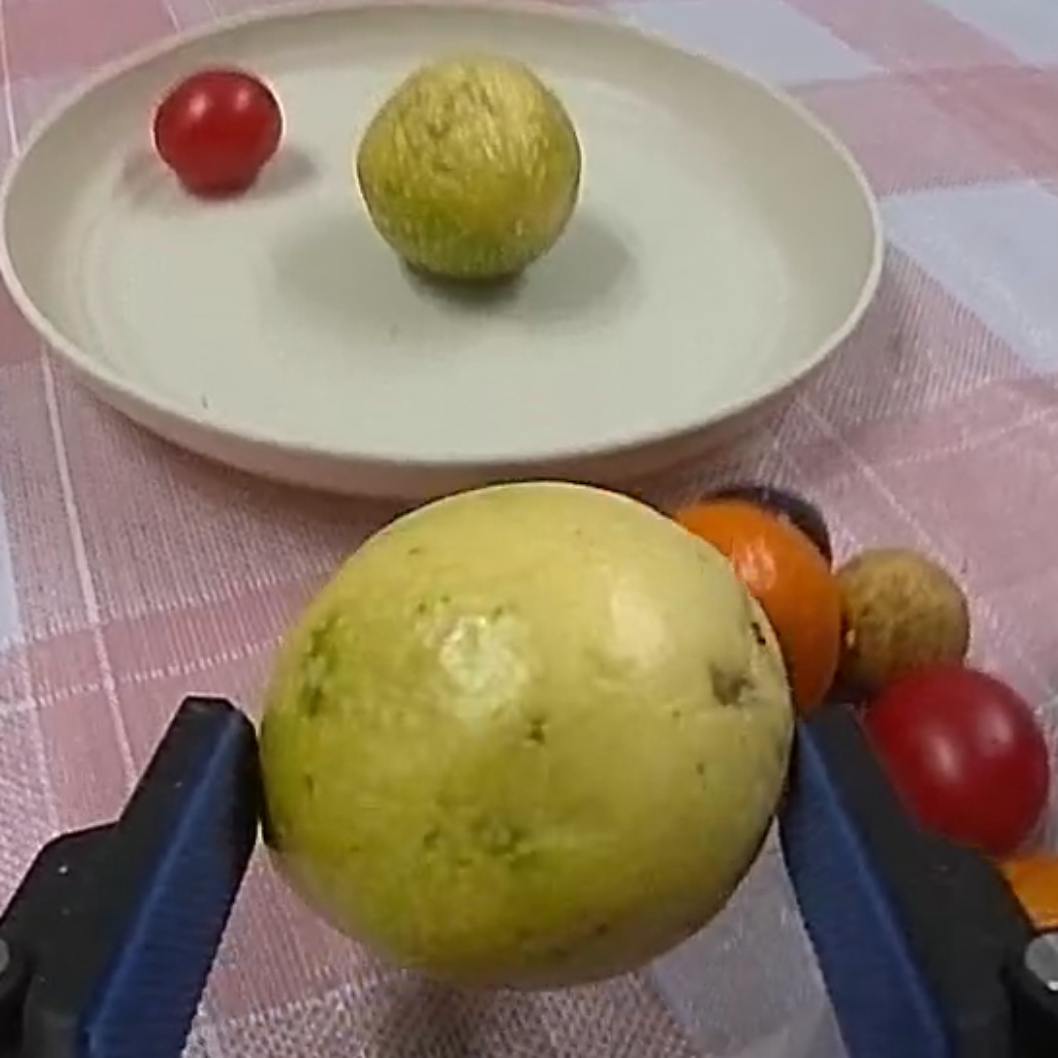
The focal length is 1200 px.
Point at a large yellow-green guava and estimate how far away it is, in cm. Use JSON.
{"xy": [522, 737], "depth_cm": 10.5}
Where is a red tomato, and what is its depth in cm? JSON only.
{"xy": [219, 124], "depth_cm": 31.4}
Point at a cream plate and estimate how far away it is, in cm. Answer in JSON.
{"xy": [262, 334], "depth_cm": 27.8}
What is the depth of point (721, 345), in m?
0.280
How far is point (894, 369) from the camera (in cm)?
27.8
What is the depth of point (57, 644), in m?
0.211
